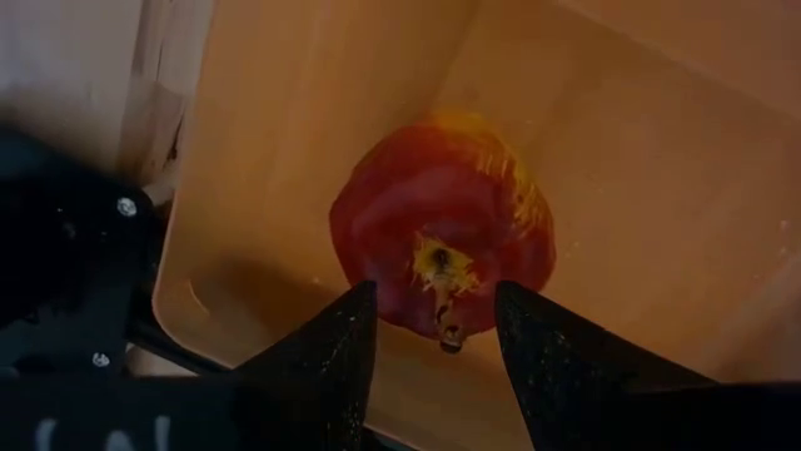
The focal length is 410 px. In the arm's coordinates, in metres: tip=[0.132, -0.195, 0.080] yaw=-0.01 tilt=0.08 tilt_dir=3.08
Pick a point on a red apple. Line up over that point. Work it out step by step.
Red apple: pixel (441, 214)
Spot straight below the gripper: (440, 281)
Gap right in the image ≈ -0.001 m
Gap up in the image ≈ 0.021 m
Image right, in the arm's axes = (cos(yaw), sin(yaw)) = (cos(-0.01), sin(-0.01)) = (1.000, -0.010)
Image up, in the arm's axes = (-sin(yaw), cos(yaw)) = (0.010, 1.000)
Move = gap right · image right + gap up · image up = -0.001 · (1.000, -0.010) + 0.021 · (0.010, 1.000) = (-0.001, 0.021) m
Target = tip + move = (0.132, -0.195) + (-0.001, 0.021) = (0.131, -0.174) m
Length of the move = √((-0.001)² + 0.021²) = 0.021 m
Lined up before moving (within 0.02 m)? 0.021 ≥ 0.02, so no
